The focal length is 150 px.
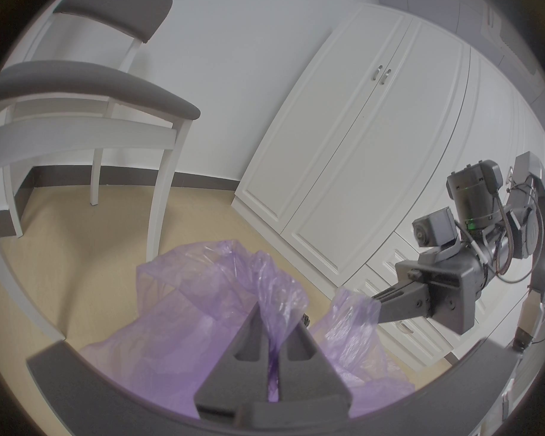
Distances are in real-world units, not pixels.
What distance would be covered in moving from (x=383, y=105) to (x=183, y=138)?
2.562 ft

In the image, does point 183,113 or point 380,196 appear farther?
point 380,196

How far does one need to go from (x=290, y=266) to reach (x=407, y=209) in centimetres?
59.9

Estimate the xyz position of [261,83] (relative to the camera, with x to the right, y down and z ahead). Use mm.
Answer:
(-64, -824, 761)

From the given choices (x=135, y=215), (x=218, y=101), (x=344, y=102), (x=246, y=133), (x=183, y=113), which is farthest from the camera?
(x=246, y=133)

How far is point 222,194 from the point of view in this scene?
1070mm

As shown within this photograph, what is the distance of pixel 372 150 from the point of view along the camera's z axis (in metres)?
0.548

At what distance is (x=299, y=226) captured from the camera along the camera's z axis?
0.743 m

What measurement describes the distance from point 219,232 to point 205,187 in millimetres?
459

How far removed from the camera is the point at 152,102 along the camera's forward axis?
136 mm

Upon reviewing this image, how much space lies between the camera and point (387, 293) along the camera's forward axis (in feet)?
0.389

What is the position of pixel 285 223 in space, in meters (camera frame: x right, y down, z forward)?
(0.067, 0.030, 0.780)

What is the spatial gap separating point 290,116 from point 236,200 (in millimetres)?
575

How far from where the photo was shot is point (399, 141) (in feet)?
1.585

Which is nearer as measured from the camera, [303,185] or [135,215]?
[135,215]

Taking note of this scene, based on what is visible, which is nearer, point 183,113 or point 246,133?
point 183,113

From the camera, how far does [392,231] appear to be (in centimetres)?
53.0

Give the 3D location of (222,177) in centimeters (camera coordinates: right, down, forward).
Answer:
(-36.1, -29.2, 106.7)

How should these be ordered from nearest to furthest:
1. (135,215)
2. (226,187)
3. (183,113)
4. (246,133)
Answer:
1. (183,113)
2. (135,215)
3. (246,133)
4. (226,187)

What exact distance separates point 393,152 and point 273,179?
1.883ft

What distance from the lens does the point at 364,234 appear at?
59.2cm

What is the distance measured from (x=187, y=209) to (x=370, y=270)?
35.54 inches

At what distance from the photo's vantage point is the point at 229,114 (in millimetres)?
776
